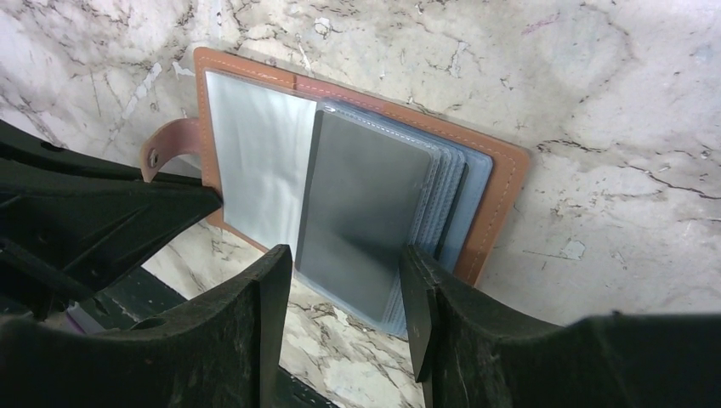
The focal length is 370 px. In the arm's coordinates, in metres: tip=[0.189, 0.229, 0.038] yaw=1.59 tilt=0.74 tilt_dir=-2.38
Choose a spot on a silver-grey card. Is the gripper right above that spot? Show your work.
Silver-grey card: pixel (369, 167)
Going straight down, the gripper lands at: (364, 238)
Offset right in the picture ≈ 0.004 m
Offset up in the picture ≈ 0.033 m
Picture right, in the arm's axes = (cos(yaw), sin(yaw)) = (cos(1.59), sin(1.59)) = (-0.019, 1.000)
Picture up, in the arm's axes = (-sin(yaw), cos(yaw)) = (-1.000, -0.019)
Move = offset right × picture right + offset up × picture up = 0.004 × (-0.019, 1.000) + 0.033 × (-1.000, -0.019) = (-0.033, 0.003) m
Target = tip + move = (0.189, 0.229) + (-0.033, 0.003) = (0.156, 0.232) m
Length of the move = √((-0.033)² + 0.003²) = 0.033 m
Lined up (within 0.02 m)? 0.033 ≥ 0.02, so no
